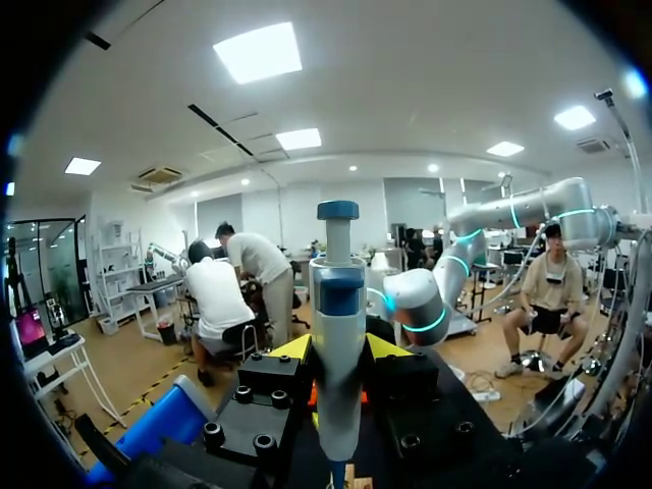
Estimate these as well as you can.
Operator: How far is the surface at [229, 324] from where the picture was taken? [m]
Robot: 1.26 metres
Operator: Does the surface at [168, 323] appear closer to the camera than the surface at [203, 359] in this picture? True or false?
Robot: False
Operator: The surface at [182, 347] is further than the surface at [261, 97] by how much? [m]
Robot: 0.38 metres
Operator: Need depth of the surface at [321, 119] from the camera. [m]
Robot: 2.34 metres
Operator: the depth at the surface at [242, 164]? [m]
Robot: 3.53 metres
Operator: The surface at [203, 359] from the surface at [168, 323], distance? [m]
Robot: 1.08 metres
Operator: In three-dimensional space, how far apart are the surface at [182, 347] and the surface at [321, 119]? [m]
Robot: 3.36 metres
